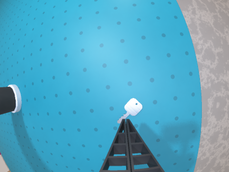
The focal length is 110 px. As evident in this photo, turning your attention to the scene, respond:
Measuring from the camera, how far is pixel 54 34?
221mm

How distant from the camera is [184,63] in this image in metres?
0.179

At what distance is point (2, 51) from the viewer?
0.904ft

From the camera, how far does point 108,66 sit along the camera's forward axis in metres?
0.203

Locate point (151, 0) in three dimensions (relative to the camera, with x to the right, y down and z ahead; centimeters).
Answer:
(7.9, -18.8, 18.1)

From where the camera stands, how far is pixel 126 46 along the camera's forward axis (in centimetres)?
19.6

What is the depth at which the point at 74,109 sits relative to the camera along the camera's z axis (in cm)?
21.9

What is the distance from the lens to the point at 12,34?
260mm

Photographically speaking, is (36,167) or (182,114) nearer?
(182,114)

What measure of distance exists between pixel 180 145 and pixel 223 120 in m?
1.352

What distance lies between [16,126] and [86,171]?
290 mm

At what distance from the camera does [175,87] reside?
18.4cm

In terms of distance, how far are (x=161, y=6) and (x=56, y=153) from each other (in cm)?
44.8

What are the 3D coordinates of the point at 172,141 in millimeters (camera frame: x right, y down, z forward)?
(120, 115, 188)

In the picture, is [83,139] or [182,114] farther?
[83,139]

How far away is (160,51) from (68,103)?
212 mm

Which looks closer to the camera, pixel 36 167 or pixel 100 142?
pixel 100 142
